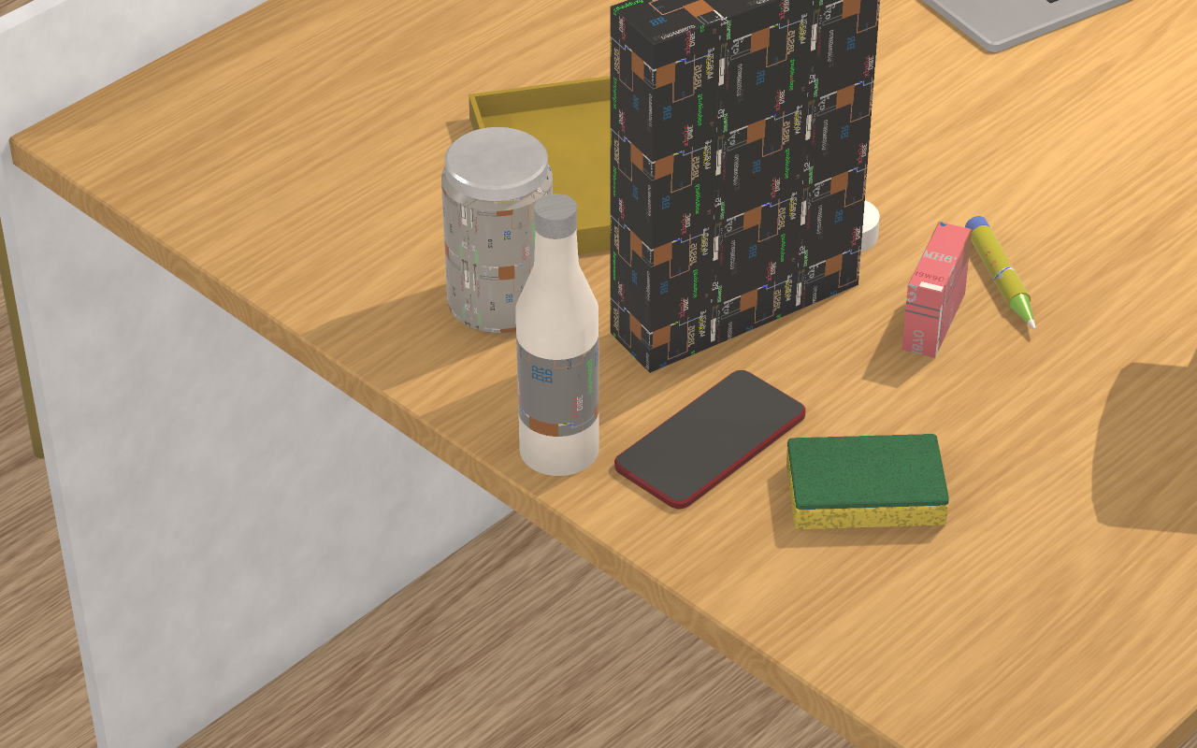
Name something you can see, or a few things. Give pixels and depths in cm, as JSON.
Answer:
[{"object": "marker", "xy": [1001, 268], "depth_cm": 222.9}, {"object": "sponge", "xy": [866, 481], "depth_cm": 203.0}]

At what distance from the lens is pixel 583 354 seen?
2.00 meters

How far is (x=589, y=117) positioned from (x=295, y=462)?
671 millimetres

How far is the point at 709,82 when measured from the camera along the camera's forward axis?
2.01 m

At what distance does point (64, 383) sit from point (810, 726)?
0.92 meters

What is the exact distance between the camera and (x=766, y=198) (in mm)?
2118

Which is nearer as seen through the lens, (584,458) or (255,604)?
(584,458)

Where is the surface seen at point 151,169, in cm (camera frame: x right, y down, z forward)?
(-38.0, -17.4, 236.0)

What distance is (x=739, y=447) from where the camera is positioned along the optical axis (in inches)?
82.13

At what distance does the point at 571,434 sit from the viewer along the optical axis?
80.69 inches

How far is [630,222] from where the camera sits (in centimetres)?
209.3

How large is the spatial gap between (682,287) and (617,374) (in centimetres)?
9.1

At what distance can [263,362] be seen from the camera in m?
2.80

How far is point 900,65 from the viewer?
8.110 feet

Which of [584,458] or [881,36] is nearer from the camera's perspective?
[584,458]

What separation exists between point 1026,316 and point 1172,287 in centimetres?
13.5

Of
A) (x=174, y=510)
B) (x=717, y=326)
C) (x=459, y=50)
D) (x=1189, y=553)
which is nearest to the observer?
(x=1189, y=553)

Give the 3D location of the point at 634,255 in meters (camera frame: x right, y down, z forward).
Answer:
(0.027, -0.090, 2.108)
